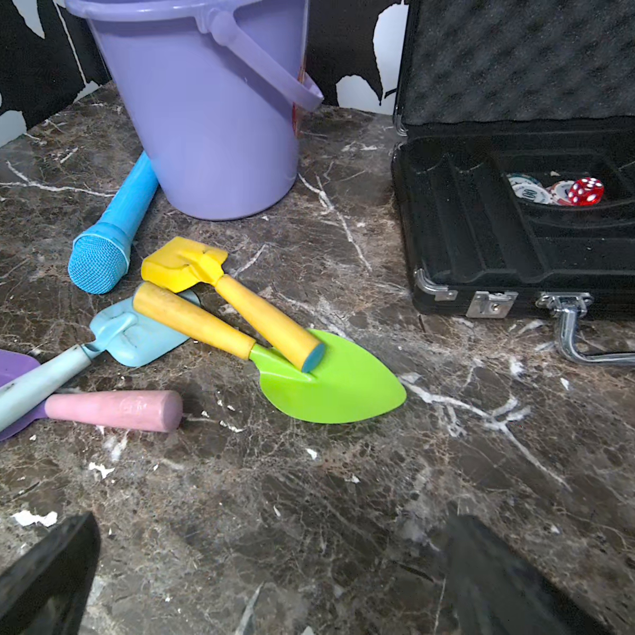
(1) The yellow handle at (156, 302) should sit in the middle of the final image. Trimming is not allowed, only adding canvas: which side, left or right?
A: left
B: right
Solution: A
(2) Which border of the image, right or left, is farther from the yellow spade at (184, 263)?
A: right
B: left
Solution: A
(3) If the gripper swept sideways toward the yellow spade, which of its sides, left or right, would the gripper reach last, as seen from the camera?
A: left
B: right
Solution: A
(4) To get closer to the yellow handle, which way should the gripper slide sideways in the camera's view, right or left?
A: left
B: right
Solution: A
